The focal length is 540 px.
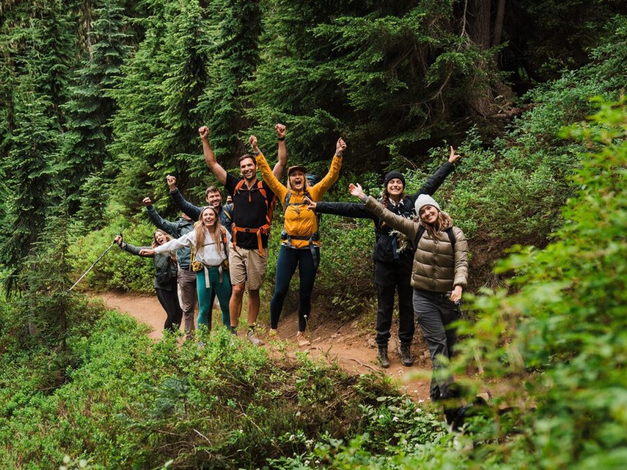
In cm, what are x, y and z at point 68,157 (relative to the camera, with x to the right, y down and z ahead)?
(-1093, -344, 2406)

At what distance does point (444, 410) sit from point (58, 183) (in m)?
13.0

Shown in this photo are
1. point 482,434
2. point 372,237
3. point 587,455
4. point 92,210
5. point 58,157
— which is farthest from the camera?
point 92,210

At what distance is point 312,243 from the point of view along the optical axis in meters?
7.20

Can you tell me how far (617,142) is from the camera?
6410 mm

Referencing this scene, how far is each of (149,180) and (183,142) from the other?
2.67 m

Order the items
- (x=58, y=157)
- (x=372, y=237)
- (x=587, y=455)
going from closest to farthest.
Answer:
(x=587, y=455)
(x=372, y=237)
(x=58, y=157)

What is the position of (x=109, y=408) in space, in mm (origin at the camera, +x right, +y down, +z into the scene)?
(-2865, 2431, 7558)

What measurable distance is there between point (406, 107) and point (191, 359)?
252 inches

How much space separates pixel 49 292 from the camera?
1098 cm

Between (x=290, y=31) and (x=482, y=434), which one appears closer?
(x=482, y=434)

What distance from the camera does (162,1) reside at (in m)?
20.8

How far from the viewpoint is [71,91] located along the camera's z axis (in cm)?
2445

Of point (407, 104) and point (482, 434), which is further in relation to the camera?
point (407, 104)

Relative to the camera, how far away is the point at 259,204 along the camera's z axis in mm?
7455

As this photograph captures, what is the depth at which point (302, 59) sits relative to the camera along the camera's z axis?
1101 cm

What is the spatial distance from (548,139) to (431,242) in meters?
4.87

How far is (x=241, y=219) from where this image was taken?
7485 millimetres

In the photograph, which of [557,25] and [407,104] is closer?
[407,104]

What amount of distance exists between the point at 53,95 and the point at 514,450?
2774 cm

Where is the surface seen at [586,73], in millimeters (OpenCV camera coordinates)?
(4931, -2914, 9781)

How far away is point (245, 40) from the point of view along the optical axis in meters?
14.2

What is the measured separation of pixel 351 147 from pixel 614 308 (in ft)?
29.2
